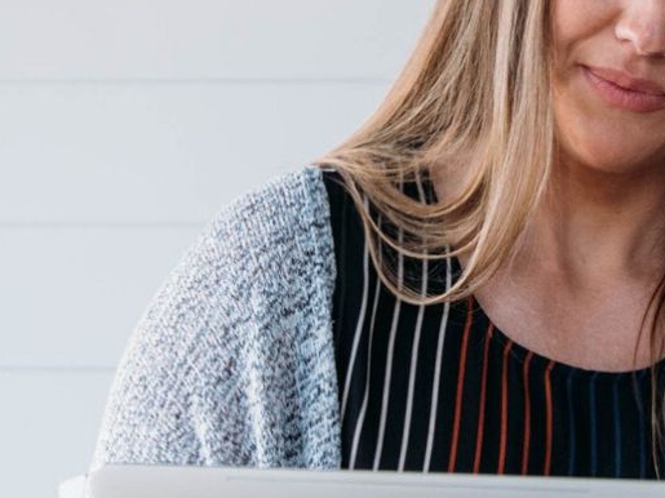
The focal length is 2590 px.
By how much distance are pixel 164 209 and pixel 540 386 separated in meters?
0.89

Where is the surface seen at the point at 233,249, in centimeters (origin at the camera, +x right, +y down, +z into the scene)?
(-6, 0, 158)

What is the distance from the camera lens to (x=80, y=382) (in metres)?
2.43

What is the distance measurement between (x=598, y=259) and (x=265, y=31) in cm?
79

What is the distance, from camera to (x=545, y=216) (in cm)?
166

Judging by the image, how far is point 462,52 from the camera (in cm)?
165

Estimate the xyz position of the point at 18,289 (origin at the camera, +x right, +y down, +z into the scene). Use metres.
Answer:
(-0.29, 0.04, 2.43)

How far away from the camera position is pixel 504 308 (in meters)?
1.61

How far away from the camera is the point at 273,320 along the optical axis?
61.3 inches

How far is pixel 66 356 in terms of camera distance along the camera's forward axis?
243 centimetres

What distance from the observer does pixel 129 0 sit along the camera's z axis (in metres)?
2.41

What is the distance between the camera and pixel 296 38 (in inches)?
94.4

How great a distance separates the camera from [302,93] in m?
2.40

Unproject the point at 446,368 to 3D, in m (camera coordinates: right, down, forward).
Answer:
(0.07, 0.07, 1.57)

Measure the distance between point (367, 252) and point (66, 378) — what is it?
0.90 m
